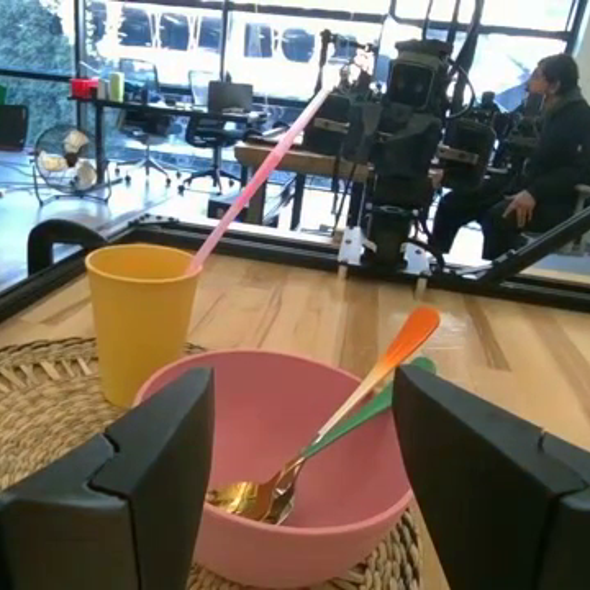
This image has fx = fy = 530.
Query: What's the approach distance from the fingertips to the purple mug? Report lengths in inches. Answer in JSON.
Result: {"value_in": null}
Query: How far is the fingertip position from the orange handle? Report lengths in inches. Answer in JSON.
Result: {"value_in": 8.3}
